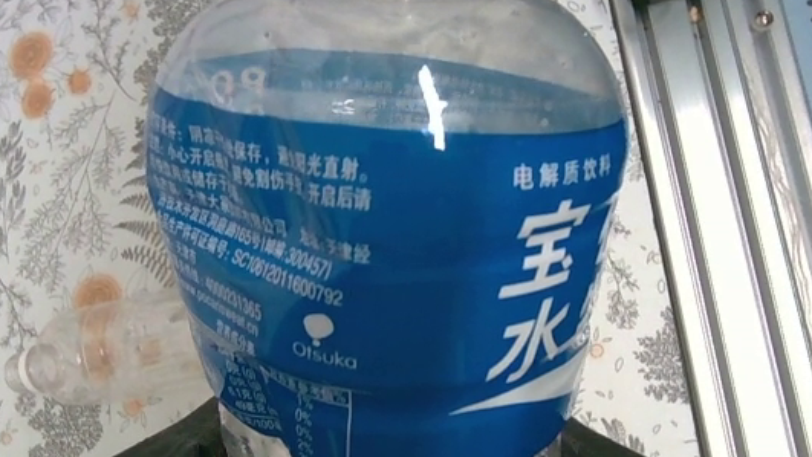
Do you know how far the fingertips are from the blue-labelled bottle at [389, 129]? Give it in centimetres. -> 10.1 centimetres
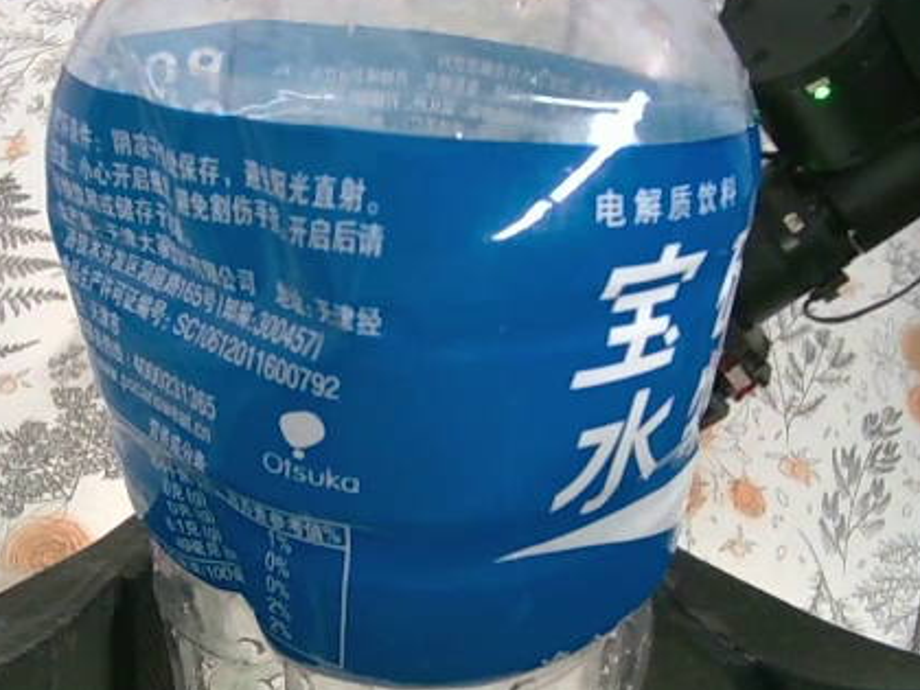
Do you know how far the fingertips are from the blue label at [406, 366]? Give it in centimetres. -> 9.2 centimetres
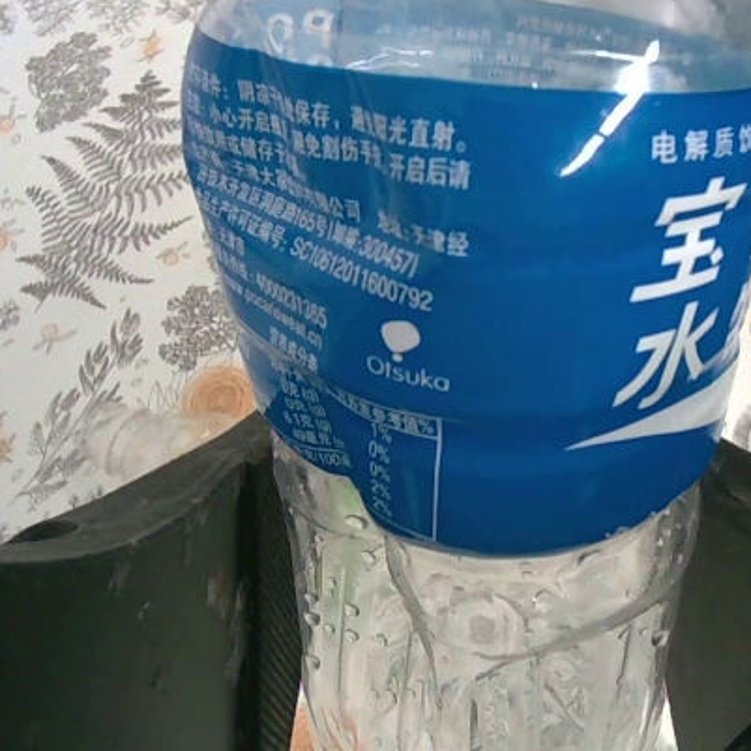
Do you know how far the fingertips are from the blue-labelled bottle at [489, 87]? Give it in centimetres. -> 10.0 centimetres
